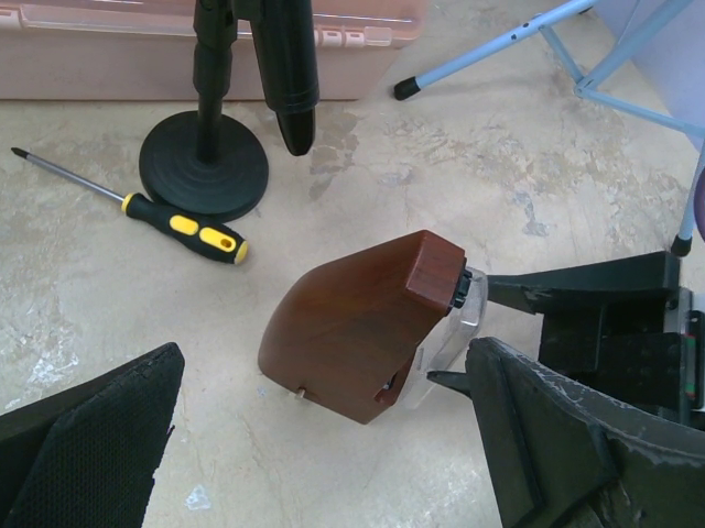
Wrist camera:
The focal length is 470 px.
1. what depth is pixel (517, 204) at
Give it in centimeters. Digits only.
52.6
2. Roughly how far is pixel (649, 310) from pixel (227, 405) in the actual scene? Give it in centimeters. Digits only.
29.0
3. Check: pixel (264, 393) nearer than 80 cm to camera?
yes
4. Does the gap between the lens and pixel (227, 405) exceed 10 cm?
yes
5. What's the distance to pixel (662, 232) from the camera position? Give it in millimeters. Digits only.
583
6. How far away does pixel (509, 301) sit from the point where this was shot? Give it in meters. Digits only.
0.304
